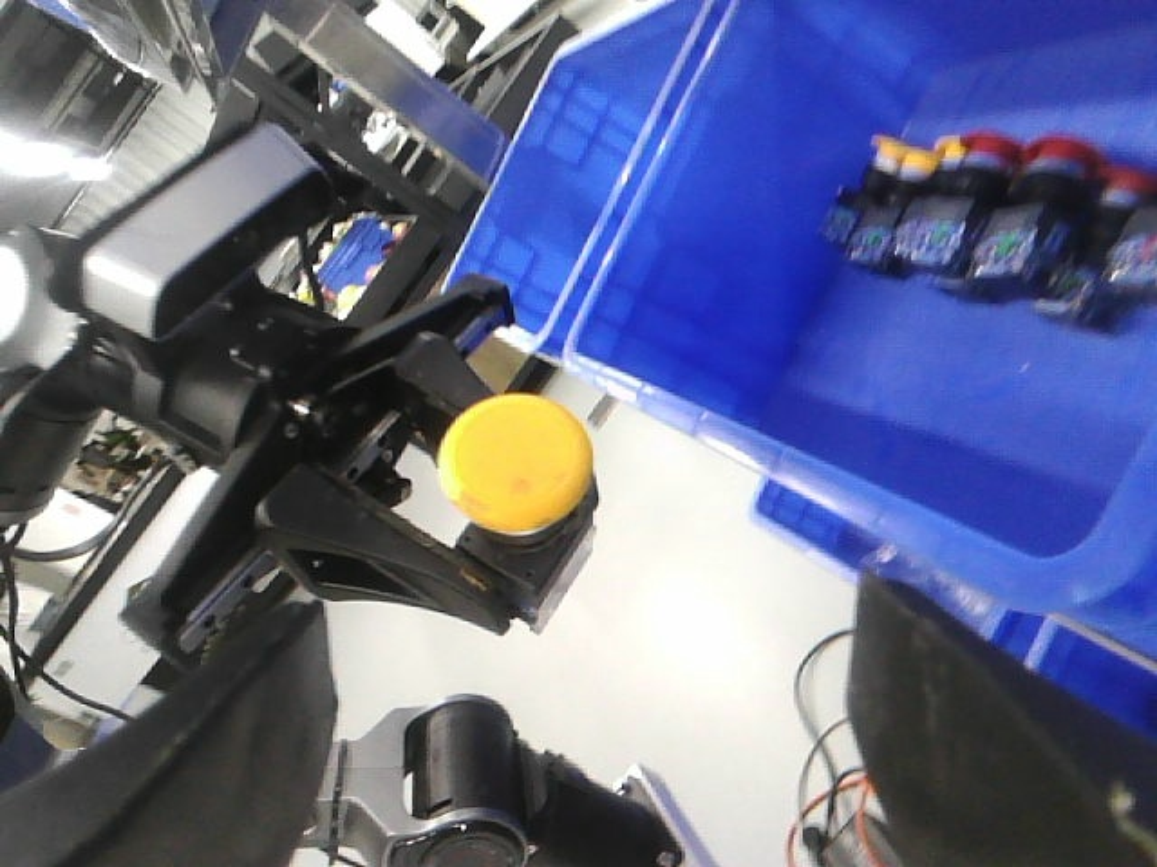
**Question:** What would you say the width of the yellow button @ (516, 456) is in centimetres? Digits only.
**Answer:** 3.7

